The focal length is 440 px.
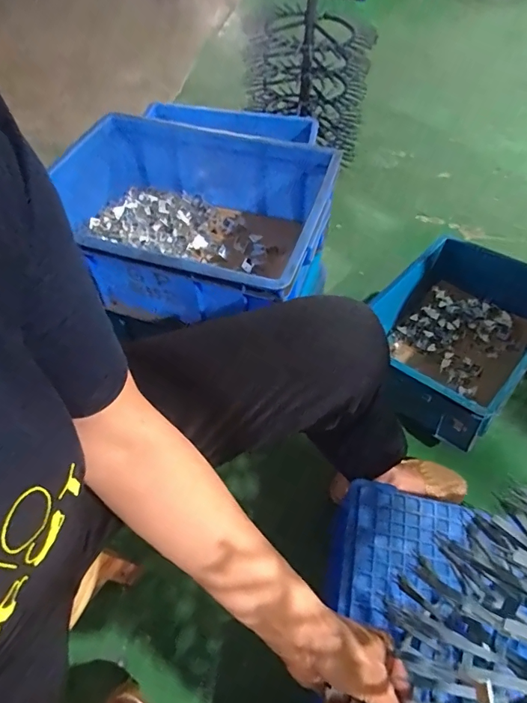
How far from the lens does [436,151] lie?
1.556 meters

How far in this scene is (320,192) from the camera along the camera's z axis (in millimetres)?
604

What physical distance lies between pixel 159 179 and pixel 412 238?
28.67 inches

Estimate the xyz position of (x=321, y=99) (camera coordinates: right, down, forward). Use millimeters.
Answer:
(160, -696, 1207)

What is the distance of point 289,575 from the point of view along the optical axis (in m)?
0.373

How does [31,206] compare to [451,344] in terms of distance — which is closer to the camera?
[31,206]

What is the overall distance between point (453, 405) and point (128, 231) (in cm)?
61.0

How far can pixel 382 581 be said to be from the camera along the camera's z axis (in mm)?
570

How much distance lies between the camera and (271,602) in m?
0.358

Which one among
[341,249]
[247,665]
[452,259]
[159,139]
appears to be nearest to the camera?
[247,665]

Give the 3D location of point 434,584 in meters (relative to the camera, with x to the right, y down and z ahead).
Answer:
(0.218, 0.297, 0.558)

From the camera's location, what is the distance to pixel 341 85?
116.0 centimetres

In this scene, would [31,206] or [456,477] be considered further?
[456,477]

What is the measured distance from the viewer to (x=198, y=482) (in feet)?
1.247

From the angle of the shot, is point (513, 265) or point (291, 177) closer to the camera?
point (291, 177)

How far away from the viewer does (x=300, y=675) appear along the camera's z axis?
0.357 meters

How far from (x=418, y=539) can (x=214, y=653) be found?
1.167 ft

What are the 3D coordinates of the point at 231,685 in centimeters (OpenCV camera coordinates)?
(-4.7, 49.0, 64.2)

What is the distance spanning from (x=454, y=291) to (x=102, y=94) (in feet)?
5.830

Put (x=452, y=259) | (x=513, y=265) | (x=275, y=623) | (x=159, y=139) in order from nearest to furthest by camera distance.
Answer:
(x=275, y=623) < (x=159, y=139) < (x=513, y=265) < (x=452, y=259)

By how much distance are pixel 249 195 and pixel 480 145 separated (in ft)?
4.127

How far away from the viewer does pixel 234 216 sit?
794 mm

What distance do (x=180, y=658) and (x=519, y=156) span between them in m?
1.646
